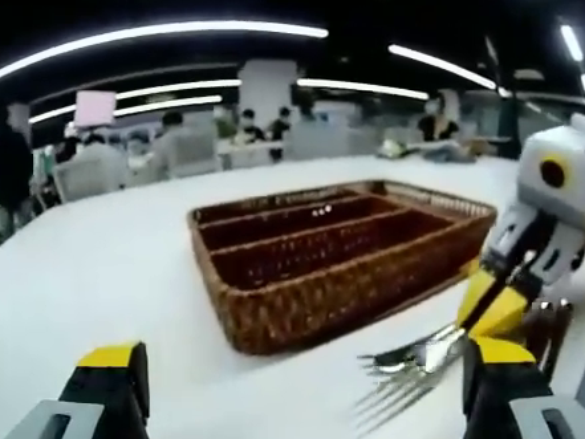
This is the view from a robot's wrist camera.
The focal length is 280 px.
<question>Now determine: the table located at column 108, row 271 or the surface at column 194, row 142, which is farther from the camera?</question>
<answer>surface at column 194, row 142</answer>
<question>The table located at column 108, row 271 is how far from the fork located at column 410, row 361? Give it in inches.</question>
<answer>14.4</answer>
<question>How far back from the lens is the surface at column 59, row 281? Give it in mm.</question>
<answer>278</answer>
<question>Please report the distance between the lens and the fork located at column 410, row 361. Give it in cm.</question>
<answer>16.3</answer>
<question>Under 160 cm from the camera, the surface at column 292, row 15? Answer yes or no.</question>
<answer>No</answer>
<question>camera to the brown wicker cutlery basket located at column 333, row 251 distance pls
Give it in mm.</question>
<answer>299</answer>
